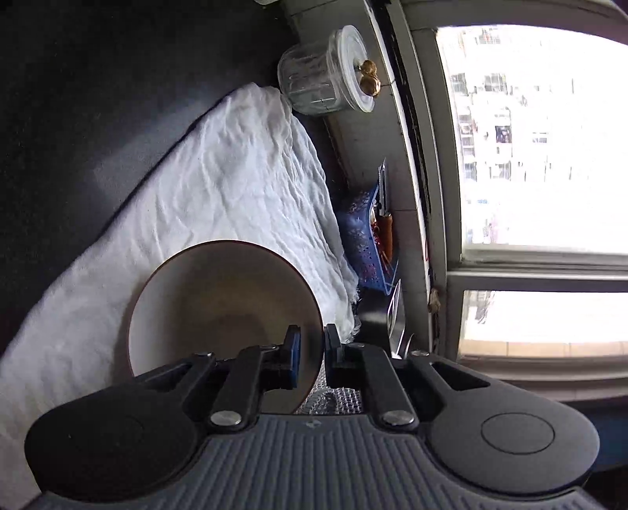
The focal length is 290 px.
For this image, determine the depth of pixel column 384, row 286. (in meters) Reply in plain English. Its depth is about 0.431 m.
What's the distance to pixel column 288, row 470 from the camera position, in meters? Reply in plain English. That's 0.046 m.
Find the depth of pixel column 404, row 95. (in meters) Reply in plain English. 0.350 m, roughly.
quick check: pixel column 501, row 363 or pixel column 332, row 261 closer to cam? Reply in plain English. Going with pixel column 332, row 261.
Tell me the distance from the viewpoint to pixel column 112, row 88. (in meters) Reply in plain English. About 0.121 m.
